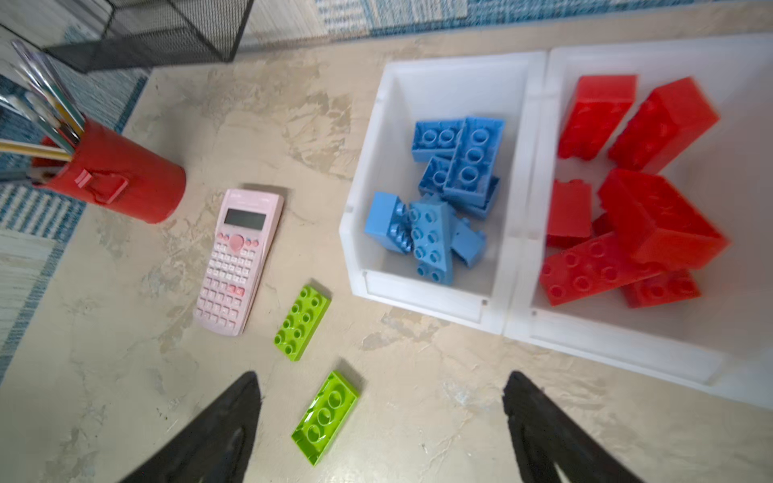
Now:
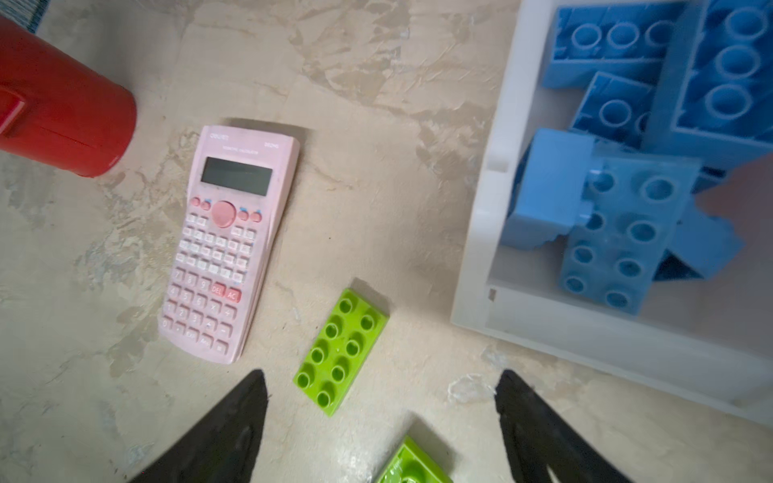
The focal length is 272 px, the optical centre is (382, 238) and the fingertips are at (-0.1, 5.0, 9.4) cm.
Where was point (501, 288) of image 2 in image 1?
[370, 271]
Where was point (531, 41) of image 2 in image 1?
[368, 144]
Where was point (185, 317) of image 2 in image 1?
[210, 308]
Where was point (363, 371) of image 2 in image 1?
[315, 334]
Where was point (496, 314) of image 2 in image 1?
[370, 286]
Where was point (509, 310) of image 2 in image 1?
[377, 283]
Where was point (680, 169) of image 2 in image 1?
[435, 208]
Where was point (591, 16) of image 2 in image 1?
[432, 126]
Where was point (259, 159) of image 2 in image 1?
[258, 208]
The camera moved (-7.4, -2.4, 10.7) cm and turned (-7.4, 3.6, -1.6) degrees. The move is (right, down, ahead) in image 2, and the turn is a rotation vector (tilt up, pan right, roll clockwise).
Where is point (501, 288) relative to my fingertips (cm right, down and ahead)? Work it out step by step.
Match in image 1: (370, 271)
Lens distortion: small
With the camera's turn undone = (370, 271) rotated by (7.4, -3.6, 1.6) degrees = (353, 235)
Parallax in x = 353 - 501 = -148 px
Pixels from centre = 353 - 382 = -29 px
Depth = (focal length × move right - pixels from centre × move ahead) / parallax = (272 × (-7.4) - (-29) × 10.7) / (-148) = (-2012.8 - (-310.3)) / (-148) = -1702.5 / (-148) = 11.5 cm
Right of the camera = (x - centre x) × depth / focal length = (501 - 382) × 11.5 / 272 = 5.0 cm
Down from the camera = (y - centre y) × depth / focal length = (288 - 238) × 11.5 / 272 = 2.1 cm
From the fingertips = (right, down, depth) - fingertips = (5.0, 2.1, 11.5) - (-0.1, 5.0, 9.4) = (5.1, -2.9, 2.1) cm
Between the fingers? no
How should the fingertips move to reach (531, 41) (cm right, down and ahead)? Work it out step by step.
Match in image 1: (368, 144)
Lens distortion: small
With the camera's turn undone = (368, 144) rotated by (7.4, -3.6, 1.6) degrees = (353, 101)
Parallax in x = 353 - 531 = -178 px
Pixels from centre = 353 - 382 = -29 px
Depth = (focal length × move right - pixels from centre × move ahead) / parallax = (272 × (-7.4) - (-29) × 10.7) / (-178) = (-2012.8 - (-310.3)) / (-178) = -1702.5 / (-178) = 9.6 cm
Right of the camera ≈ 5.2 cm
Down from the camera ≈ -6.5 cm
From the fingertips = (right, down, depth) - fingertips = (5.2, -6.5, 9.6) - (-0.1, 5.0, 9.4) = (5.3, -11.5, 0.2) cm
Between the fingers? no
